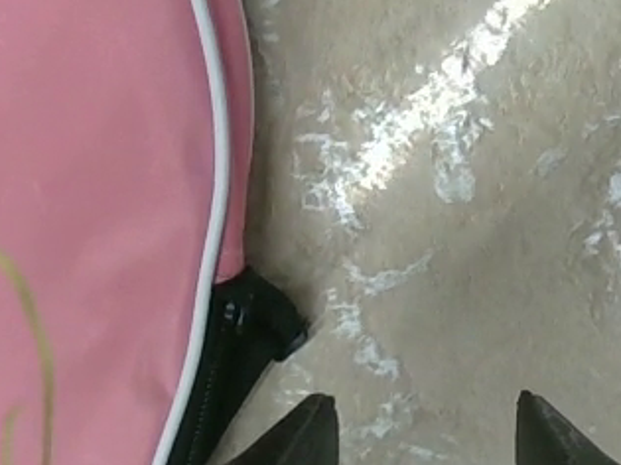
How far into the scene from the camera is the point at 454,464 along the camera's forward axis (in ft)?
0.632

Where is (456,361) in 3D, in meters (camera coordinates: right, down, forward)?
(0.036, 0.032, 0.190)

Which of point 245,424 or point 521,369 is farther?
point 245,424

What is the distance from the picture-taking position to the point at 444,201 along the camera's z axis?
7.33 inches

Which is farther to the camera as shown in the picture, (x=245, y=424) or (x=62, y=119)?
(x=245, y=424)

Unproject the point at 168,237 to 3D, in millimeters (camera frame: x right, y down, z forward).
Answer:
(-31, 2, 180)

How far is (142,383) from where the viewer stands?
18.8 centimetres

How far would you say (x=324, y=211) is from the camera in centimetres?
19.4

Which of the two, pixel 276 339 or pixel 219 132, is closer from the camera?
pixel 219 132

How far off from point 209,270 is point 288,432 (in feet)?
0.201

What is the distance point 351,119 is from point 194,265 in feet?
0.167

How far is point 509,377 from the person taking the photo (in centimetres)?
18.7

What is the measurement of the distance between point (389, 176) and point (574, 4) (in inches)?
2.26

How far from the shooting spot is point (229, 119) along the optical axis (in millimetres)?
176

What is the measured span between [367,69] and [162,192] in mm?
55

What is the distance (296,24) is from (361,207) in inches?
1.77

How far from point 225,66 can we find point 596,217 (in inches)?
3.56

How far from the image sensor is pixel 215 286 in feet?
0.576

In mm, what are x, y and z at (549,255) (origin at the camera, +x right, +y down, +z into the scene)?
(57, 5, 181)

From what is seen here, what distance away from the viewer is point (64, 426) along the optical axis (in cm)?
19.7

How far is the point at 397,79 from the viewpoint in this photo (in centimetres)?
18.6
